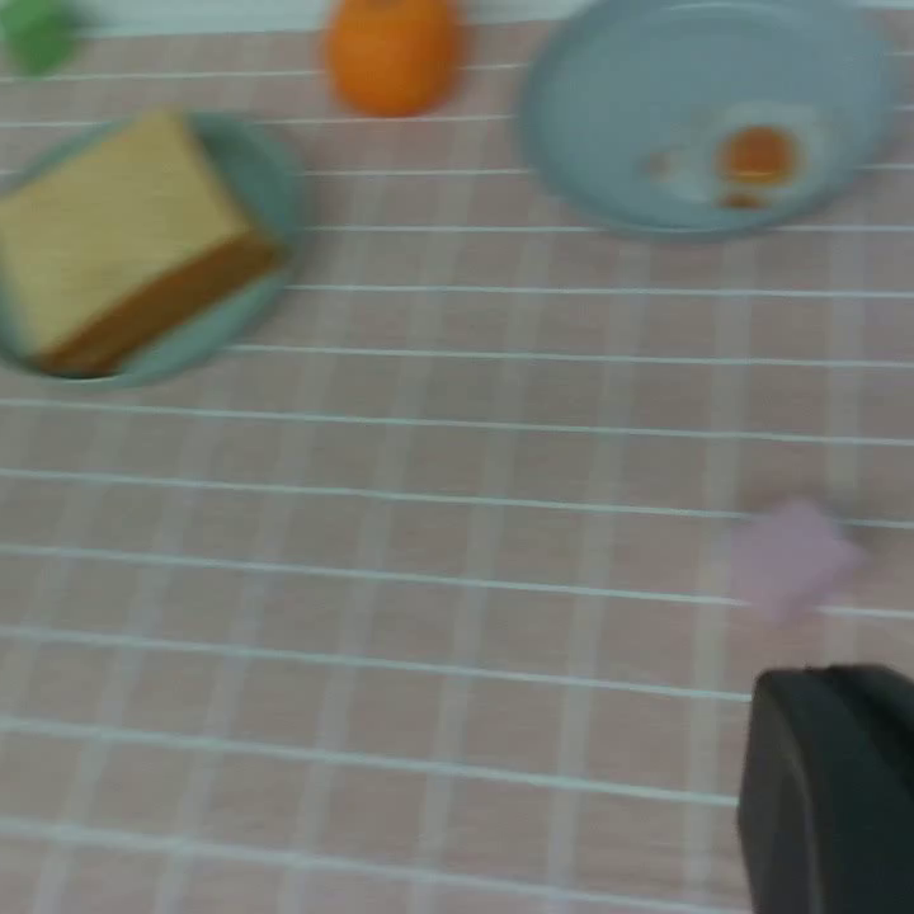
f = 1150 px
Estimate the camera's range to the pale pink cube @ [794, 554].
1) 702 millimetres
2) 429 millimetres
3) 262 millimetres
2) 429 millimetres

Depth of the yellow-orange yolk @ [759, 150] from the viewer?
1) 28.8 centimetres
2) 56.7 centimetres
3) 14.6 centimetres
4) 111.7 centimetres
2) 56.7 centimetres

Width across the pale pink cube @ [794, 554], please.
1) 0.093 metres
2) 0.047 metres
2) 0.047 metres

